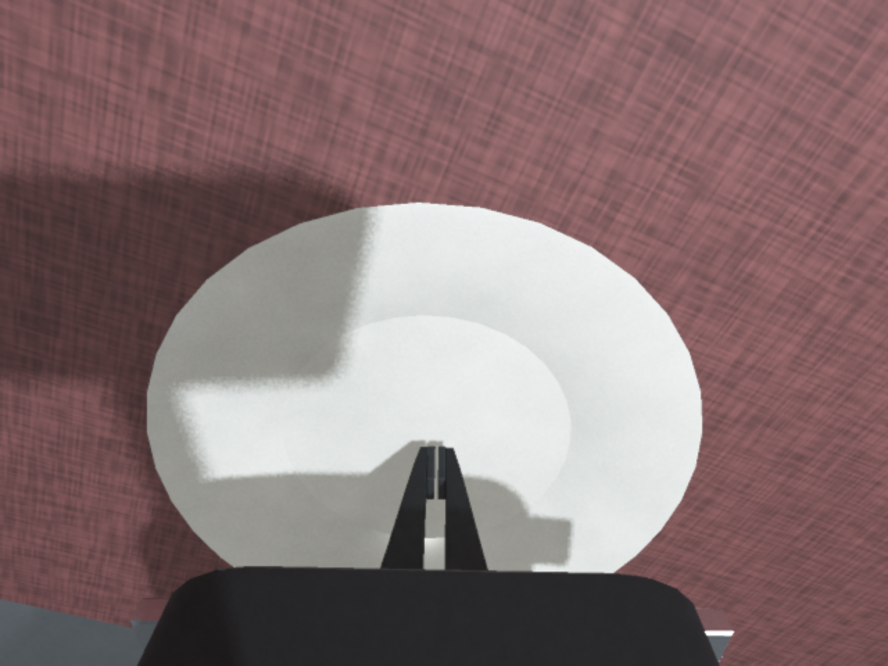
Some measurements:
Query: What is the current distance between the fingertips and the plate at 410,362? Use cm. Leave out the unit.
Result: 3
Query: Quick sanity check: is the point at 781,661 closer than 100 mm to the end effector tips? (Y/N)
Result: N
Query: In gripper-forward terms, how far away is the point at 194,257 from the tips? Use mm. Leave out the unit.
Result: 11
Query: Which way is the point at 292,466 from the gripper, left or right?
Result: left
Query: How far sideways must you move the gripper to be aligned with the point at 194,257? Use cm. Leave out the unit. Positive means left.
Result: 7
